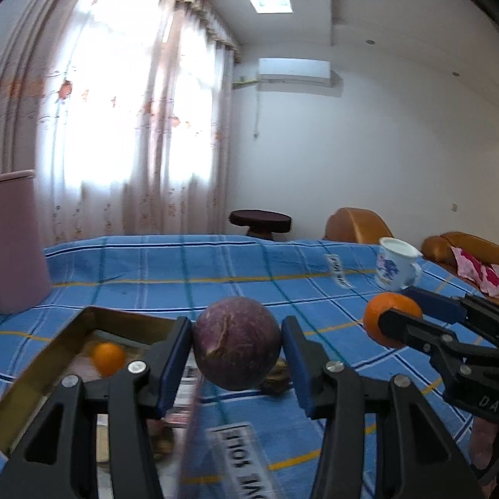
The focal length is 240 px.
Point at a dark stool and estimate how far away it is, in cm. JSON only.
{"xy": [260, 221], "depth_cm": 208.2}
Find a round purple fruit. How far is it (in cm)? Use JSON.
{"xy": [238, 353], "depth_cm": 9.5}
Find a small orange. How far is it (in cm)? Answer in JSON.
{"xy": [108, 357], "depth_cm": 18.4}
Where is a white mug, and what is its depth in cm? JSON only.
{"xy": [394, 268], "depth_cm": 41.0}
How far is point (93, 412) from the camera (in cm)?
6.1
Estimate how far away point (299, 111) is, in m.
2.13
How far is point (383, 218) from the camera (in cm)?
222.6
